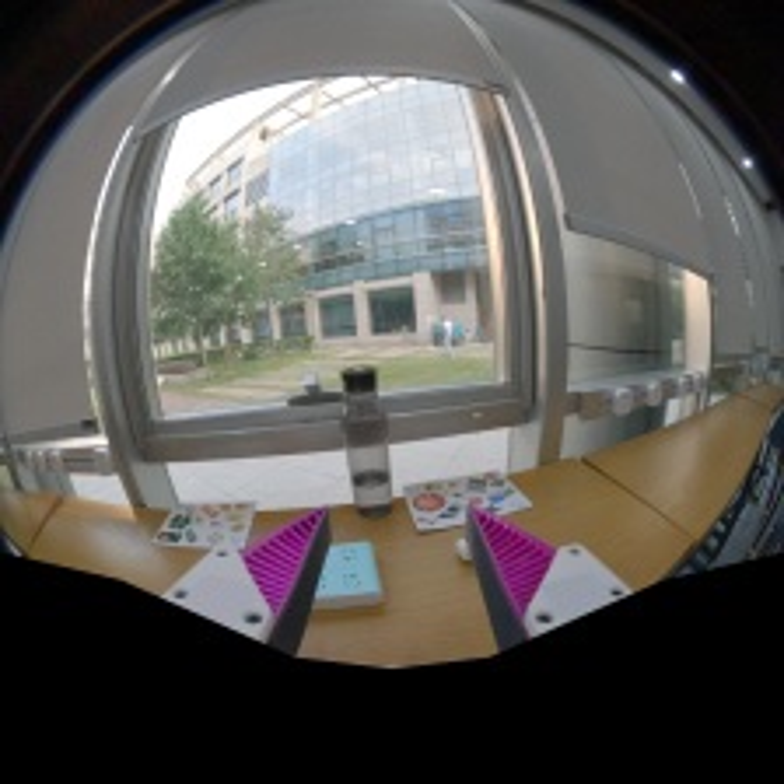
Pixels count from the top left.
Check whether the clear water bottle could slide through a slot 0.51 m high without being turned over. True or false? true
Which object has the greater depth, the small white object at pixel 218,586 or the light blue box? I'd go with the light blue box.
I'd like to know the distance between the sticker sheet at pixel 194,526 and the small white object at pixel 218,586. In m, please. roughly 0.54 m
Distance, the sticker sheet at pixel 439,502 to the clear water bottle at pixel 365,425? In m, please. Estimated: 0.21 m.
